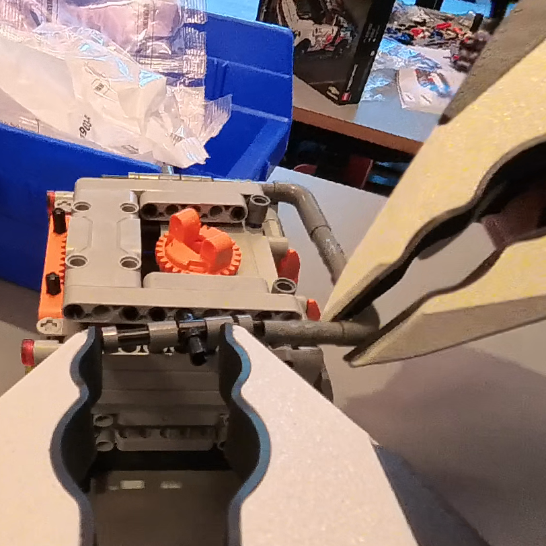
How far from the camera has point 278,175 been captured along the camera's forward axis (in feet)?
1.542

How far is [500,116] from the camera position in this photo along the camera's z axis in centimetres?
17.6

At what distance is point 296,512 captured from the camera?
0.077m

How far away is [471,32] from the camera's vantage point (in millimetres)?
2053

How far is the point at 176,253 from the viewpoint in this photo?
0.183 meters
